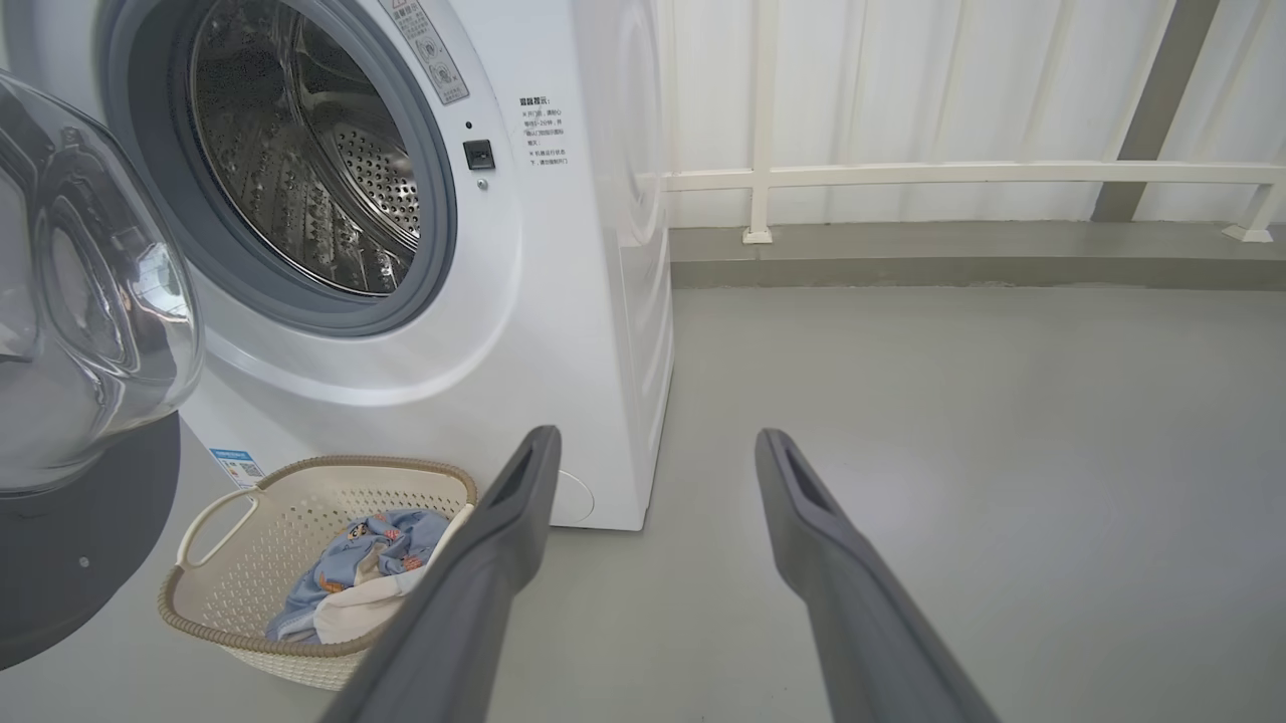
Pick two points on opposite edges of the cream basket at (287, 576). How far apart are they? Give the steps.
Actual size ≈ 22.2 cm
Opposite edges: (232, 653), (374, 457)
Apparent size = √((374 − 232)² + (653 − 457)²) = 242 px
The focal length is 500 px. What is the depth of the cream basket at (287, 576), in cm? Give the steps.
Distance from the camera = focal length × actual size / apparent size = 500 × 22.2 / 242 = 45.9 cm
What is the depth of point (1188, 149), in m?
0.995
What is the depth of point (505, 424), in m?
0.513
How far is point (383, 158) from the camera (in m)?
0.628
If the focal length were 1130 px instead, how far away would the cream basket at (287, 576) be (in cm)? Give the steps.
Distance from the camera = focal length × actual size / apparent size = 1130 × 22.2 / 242 = 103.7 cm
